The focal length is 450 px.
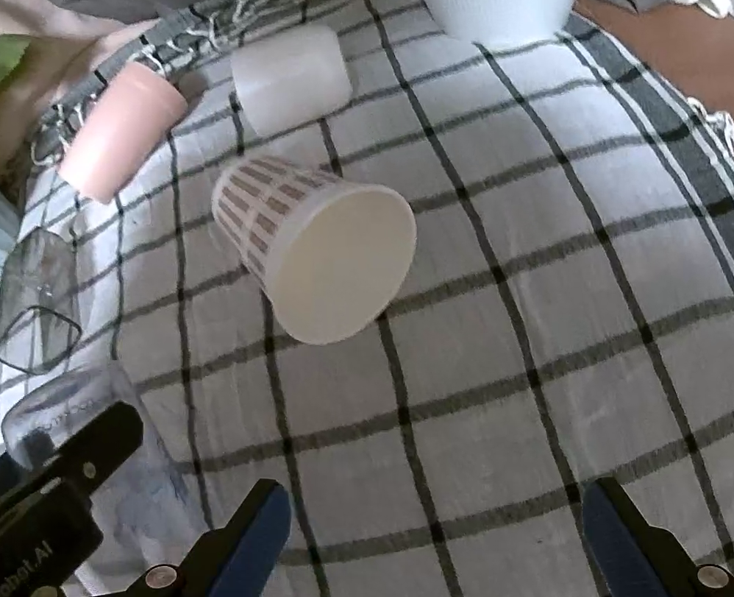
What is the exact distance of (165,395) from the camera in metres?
0.240

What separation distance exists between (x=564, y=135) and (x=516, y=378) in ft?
0.478

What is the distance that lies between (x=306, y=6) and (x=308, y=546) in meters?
0.432

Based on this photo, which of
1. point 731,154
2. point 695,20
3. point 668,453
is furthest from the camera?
point 695,20

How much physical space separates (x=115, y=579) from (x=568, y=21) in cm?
48.2

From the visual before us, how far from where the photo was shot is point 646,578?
6.0 centimetres

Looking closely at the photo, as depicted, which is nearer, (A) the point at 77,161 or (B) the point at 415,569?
(B) the point at 415,569

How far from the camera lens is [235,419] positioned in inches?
8.64

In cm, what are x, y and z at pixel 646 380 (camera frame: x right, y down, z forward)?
(12.1, 3.3, 16.7)

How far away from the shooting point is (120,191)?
0.335 meters

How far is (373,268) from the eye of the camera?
0.203m

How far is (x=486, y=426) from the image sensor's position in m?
0.182

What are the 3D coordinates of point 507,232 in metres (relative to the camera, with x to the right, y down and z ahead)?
(0.069, -0.034, 0.216)

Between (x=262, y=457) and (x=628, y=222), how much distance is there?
216 millimetres

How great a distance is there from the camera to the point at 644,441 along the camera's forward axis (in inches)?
6.19

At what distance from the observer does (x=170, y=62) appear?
1.291 ft

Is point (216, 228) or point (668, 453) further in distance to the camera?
point (216, 228)

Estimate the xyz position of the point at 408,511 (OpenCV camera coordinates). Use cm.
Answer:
(1.6, 9.0, 17.7)

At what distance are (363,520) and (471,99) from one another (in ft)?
0.807

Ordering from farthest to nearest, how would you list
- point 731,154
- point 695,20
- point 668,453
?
1. point 695,20
2. point 731,154
3. point 668,453

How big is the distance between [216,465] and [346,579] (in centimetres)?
8.8

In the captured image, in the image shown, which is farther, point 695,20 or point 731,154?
point 695,20

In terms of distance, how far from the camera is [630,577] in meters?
0.066
